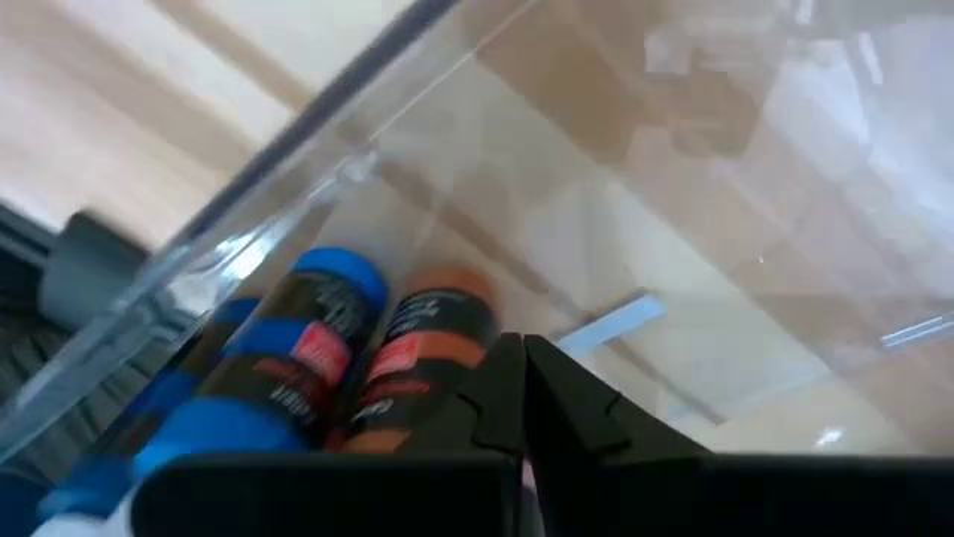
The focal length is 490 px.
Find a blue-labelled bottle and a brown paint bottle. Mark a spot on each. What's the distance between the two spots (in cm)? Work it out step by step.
Blue-labelled bottle: pixel (260, 407), depth ≈ 10.2 cm
Brown paint bottle: pixel (441, 334), depth ≈ 12.1 cm
Gap across the image ≈ 3.9 cm
Depth gap = 12.1 − 10.2 = 1.9 cm
Straight-line distance = √(gap across the image² + depth gap²) = √(3.9² + 1.9²) = 4.3 cm
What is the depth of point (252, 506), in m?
0.04
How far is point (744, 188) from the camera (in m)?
0.13
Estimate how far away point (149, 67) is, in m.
0.13
